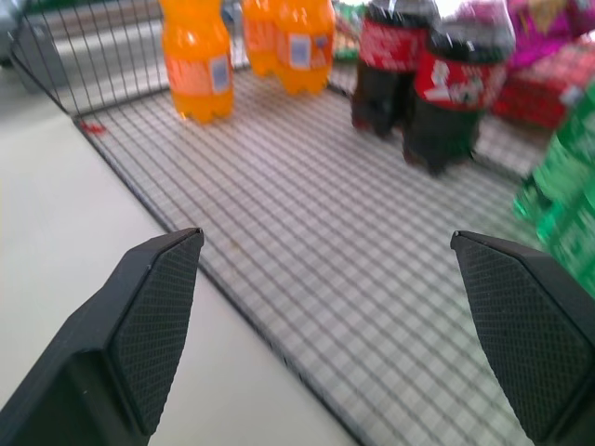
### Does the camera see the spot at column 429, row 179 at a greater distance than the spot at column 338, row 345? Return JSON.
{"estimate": true}

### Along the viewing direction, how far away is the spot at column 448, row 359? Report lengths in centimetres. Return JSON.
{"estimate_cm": 21.2}

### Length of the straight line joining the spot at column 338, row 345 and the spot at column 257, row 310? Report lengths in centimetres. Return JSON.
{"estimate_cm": 5.4}

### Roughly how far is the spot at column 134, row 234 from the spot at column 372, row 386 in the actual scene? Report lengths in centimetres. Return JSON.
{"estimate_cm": 19.5}

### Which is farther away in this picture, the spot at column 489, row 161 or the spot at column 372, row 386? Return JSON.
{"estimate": "spot at column 489, row 161"}

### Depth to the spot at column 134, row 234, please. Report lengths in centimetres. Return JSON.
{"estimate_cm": 27.3}

